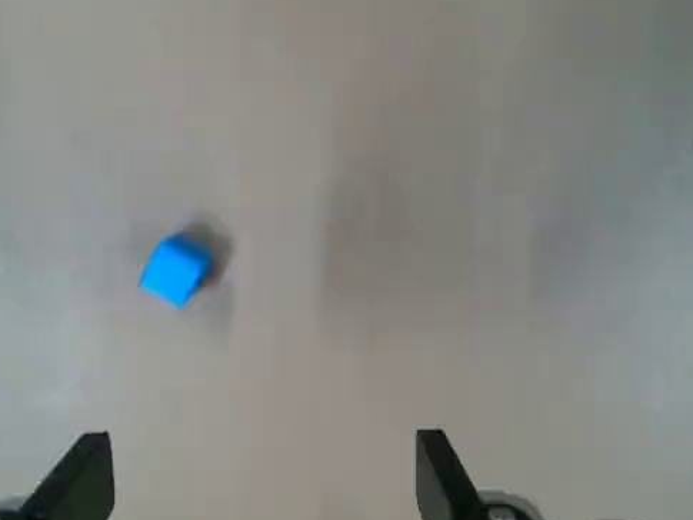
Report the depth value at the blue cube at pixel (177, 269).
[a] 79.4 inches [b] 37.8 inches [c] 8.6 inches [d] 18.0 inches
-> [c] 8.6 inches
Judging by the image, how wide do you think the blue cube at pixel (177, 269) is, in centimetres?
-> 2.2 centimetres
